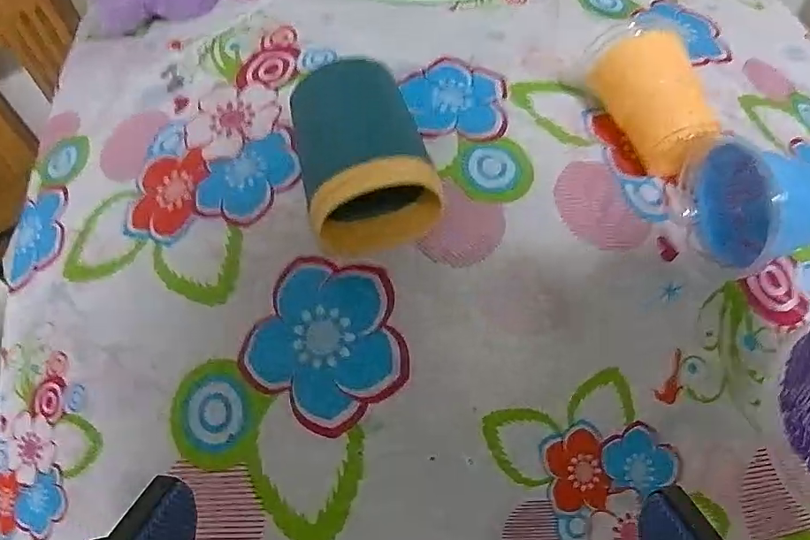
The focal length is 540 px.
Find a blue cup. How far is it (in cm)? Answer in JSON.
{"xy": [754, 198], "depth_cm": 23.8}
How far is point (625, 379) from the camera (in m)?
0.257
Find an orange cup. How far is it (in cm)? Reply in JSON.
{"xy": [657, 101], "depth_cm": 26.0}
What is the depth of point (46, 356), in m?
0.277
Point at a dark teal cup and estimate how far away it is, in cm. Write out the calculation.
Pixel: (361, 154)
Endpoints: (300, 167), (423, 142)
Span in pixels = √((423 - 300)² + (167 - 142)²) = 126 px
Actual span ≈ 6.3 cm
Distance = focal length × actual span / span in pixels = 540 × 6.3 / 126 = 27.0 cm
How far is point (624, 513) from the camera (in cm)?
23.1
